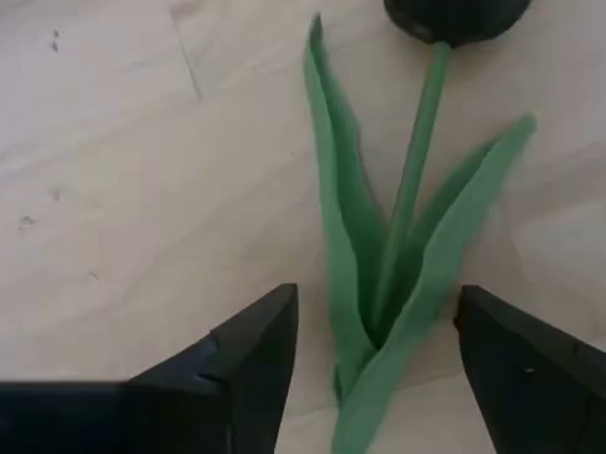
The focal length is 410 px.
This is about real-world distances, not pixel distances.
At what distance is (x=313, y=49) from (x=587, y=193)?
0.08m

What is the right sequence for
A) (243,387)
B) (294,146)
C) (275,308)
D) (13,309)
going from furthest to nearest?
(13,309)
(294,146)
(275,308)
(243,387)

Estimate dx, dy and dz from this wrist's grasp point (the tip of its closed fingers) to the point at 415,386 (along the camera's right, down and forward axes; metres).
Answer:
(0.010, 0.025, 0.001)

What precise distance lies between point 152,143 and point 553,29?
11.0 centimetres

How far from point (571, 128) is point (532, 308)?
0.153 feet

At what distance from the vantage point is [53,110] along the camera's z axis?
12.7 cm

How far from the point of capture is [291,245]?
0.11m

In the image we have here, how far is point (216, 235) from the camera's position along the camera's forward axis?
0.12 meters

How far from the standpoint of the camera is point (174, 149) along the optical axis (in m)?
0.12

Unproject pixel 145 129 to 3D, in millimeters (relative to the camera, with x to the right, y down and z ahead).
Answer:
(-44, -28, 121)

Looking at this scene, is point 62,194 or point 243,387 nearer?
point 243,387

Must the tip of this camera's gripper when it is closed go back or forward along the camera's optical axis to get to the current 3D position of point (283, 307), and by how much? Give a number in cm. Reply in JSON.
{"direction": "back", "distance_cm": 1.9}

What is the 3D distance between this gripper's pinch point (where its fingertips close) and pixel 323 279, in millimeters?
17

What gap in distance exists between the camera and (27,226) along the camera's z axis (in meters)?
0.13

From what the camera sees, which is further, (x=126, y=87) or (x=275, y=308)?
(x=126, y=87)

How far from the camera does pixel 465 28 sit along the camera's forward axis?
8.7 centimetres

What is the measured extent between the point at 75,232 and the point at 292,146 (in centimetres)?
7.2

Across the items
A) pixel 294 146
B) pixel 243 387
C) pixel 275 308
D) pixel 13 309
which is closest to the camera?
pixel 243 387

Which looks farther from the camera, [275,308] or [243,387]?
[275,308]

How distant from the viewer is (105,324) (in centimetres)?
12.9

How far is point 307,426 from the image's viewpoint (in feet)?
0.38

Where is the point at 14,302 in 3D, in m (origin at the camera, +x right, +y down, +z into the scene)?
(-0.090, 0.024, 0.136)

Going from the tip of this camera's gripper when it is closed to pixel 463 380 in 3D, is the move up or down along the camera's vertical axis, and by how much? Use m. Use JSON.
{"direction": "down", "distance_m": 0.022}

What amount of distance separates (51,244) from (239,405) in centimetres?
9.8

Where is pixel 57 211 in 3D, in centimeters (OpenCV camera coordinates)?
(-7.3, -0.5, 13.0)

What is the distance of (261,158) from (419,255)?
5.0 centimetres

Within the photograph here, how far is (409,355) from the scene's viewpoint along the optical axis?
0.10 metres
